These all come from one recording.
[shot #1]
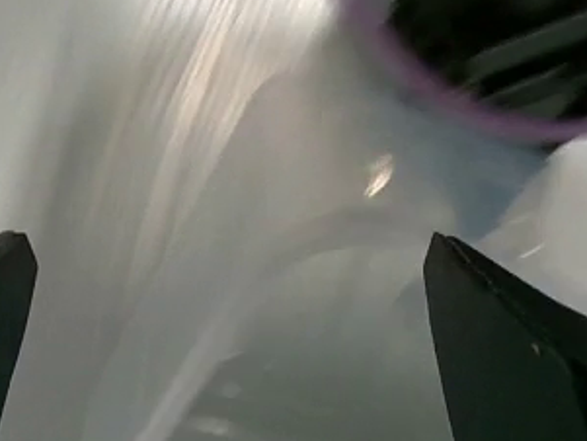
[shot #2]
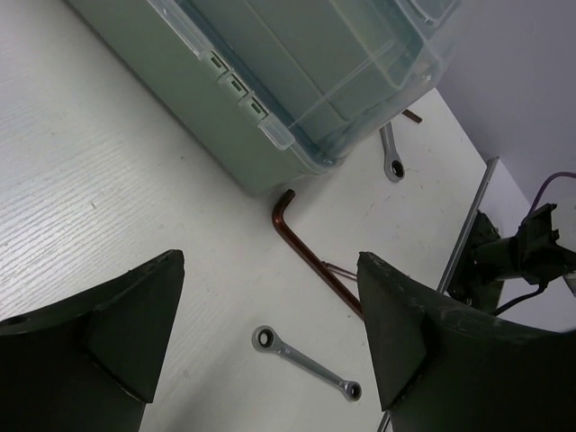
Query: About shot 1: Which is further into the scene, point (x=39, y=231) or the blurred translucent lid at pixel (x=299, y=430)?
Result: the blurred translucent lid at pixel (x=299, y=430)
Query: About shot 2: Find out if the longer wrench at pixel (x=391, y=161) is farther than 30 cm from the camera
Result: yes
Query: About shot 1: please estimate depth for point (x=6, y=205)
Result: roughly 32 cm
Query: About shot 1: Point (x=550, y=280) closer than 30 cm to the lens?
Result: no
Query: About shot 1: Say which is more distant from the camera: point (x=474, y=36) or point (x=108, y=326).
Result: point (x=108, y=326)
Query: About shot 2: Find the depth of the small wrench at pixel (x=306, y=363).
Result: roughly 34 cm
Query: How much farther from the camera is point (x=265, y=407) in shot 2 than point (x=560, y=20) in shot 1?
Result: 6 cm
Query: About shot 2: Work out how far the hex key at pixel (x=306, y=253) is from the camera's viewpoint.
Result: roughly 37 cm
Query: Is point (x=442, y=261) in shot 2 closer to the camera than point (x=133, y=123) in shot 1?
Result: no
